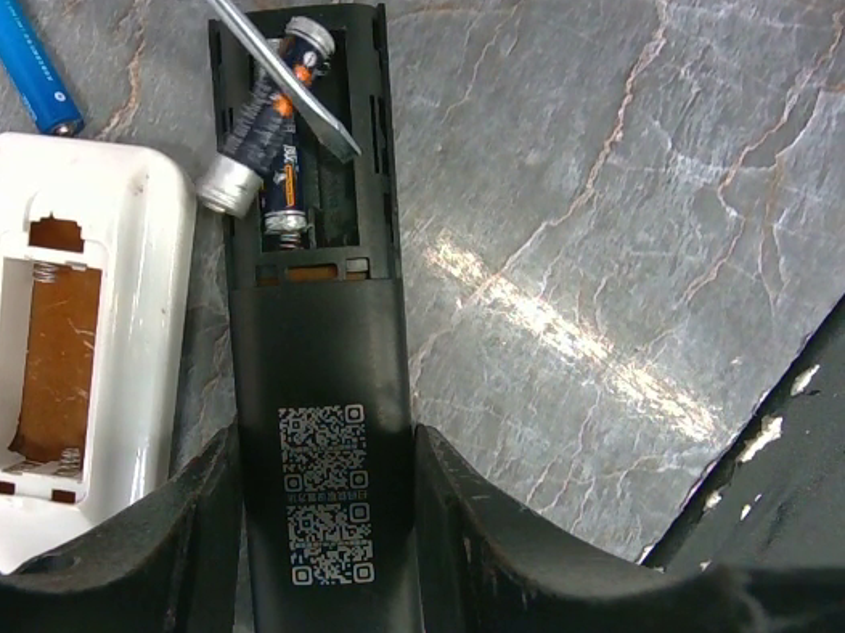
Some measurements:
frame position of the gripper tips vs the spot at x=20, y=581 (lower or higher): higher
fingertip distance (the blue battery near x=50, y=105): 10.1 cm
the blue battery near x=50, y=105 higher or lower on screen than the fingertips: higher
